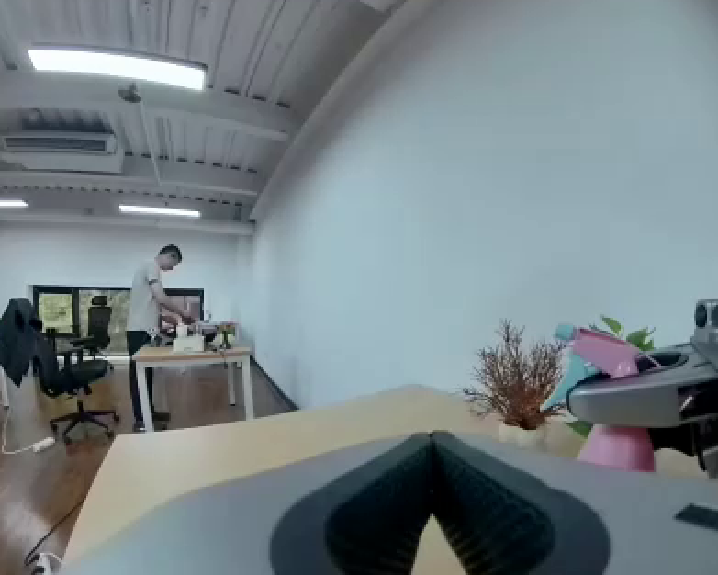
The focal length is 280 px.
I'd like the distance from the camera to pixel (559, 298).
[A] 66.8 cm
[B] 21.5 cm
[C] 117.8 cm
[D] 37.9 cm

A

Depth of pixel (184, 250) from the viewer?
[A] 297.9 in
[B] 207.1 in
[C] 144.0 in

B

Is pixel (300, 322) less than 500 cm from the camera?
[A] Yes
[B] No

A

